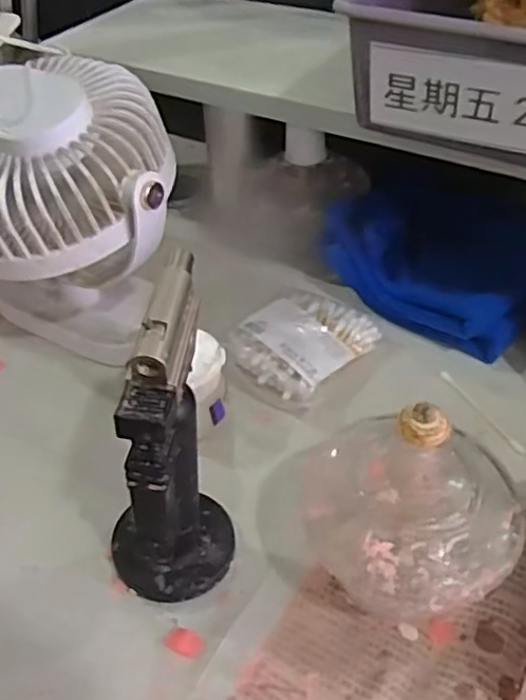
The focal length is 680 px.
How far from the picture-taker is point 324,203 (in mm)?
485

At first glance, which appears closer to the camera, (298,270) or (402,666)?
(402,666)

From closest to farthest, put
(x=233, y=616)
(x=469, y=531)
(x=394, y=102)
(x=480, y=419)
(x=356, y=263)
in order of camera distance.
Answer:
(x=469, y=531) → (x=233, y=616) → (x=394, y=102) → (x=480, y=419) → (x=356, y=263)

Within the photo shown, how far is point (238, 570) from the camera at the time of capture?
1.101 feet

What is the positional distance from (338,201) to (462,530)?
0.28 m

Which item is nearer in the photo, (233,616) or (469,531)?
(469,531)

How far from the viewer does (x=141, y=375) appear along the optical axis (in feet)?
0.80

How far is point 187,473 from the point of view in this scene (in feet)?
0.97

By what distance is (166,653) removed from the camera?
1.012ft

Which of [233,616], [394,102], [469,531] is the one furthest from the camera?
[394,102]

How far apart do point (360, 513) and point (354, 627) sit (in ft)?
0.20

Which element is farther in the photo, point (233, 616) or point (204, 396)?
point (204, 396)

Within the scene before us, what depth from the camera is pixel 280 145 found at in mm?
496

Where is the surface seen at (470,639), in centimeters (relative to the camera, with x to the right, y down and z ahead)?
(9.2, 12.8, 30.6)

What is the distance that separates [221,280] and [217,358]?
127 mm

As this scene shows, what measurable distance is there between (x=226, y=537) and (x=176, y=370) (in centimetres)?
12.6

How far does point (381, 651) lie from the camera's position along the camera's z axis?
30.4 centimetres

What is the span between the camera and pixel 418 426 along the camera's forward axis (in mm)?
262

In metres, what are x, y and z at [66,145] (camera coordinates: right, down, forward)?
(-0.106, -0.110, 0.358)

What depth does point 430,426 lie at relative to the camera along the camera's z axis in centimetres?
26.3

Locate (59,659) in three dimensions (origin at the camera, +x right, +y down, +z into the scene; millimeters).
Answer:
(-93, 142, 309)

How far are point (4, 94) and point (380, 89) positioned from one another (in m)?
0.21

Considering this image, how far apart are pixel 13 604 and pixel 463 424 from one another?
260 mm
